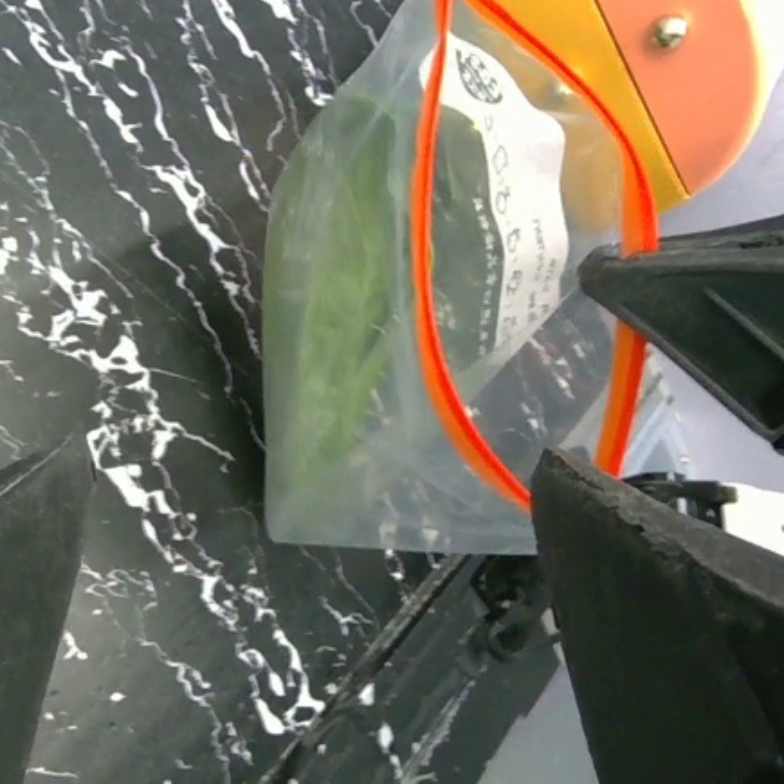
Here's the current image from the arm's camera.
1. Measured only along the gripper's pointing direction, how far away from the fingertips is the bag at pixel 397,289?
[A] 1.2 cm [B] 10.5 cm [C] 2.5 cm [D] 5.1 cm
B
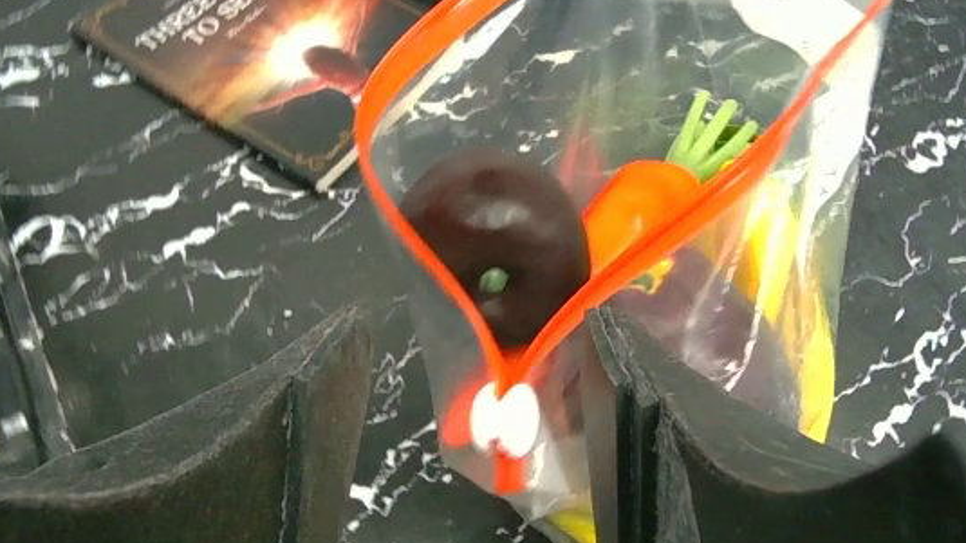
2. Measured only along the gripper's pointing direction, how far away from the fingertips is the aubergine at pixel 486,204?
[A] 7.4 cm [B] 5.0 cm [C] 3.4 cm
A
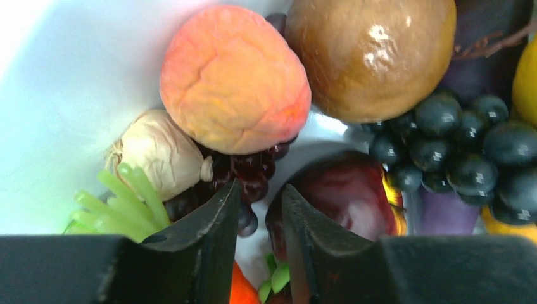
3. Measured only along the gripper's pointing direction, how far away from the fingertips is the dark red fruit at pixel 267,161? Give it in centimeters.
1.9 cm.
